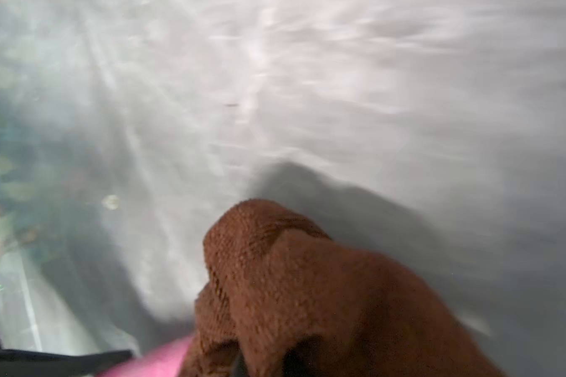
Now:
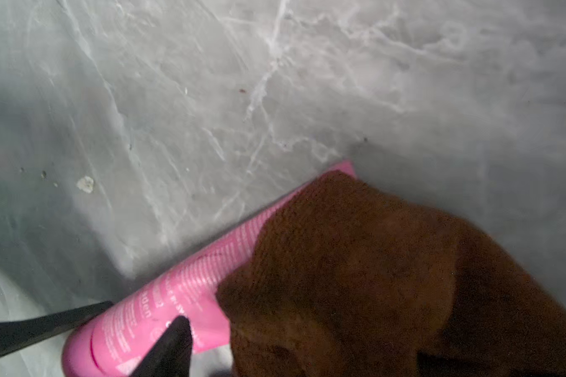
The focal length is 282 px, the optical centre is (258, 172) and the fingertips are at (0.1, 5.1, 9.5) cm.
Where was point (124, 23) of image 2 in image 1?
[137, 53]
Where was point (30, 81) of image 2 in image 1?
[71, 113]
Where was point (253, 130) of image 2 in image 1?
[244, 143]
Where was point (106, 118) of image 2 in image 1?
[125, 141]
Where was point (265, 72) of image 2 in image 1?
[250, 84]
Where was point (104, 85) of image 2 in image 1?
[123, 111]
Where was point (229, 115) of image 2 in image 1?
[222, 130]
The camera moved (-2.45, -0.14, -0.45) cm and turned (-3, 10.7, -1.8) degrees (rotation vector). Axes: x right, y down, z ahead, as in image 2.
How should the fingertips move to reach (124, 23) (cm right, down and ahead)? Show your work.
In image 1: (137, 53)
Lens distortion: small
With the camera's turn undone = (137, 53) rotated by (3, -10.7, 1.8) degrees = (69, 16)
Parallax in x = 69 - 124 = -55 px
Pixels from centre = 69 - 258 = -189 px
Depth = (focal length * move right - pixels from centre * move ahead) / parallax = (282 * (-2.45) - (-189) * (-0.45)) / (-55) = (-690.9 - 85.05) / (-55) = -775.95 / (-55) = 14.1 cm
Right of the camera ≈ -6.7 cm
Down from the camera ≈ -6.9 cm
Offset = (right, down, depth) - fingertips = (-6.7, -6.9, 14.1) - (0.1, 5.1, 9.5) = (-6.8, -12.0, 4.6) cm
Between the fingers? no
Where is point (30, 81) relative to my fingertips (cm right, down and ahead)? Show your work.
In image 1: (71, 113)
Lens distortion: small
With the camera's turn undone = (71, 113) rotated by (3, -10.7, 1.8) degrees = (-18, 78)
Parallax in x = -18 - 30 = -48 px
Pixels from centre = -18 - 258 = -276 px
Depth = (focal length * move right - pixels from centre * move ahead) / parallax = (282 * (-2.45) - (-276) * (-0.45)) / (-48) = (-690.9 - 124.2) / (-48) = -815.1 / (-48) = 17.0 cm
Right of the camera ≈ -13.8 cm
Down from the camera ≈ -5.1 cm
Offset = (right, down, depth) - fingertips = (-13.8, -5.1, 17.0) - (0.1, 5.1, 9.5) = (-13.9, -10.2, 7.5) cm
Between the fingers? no
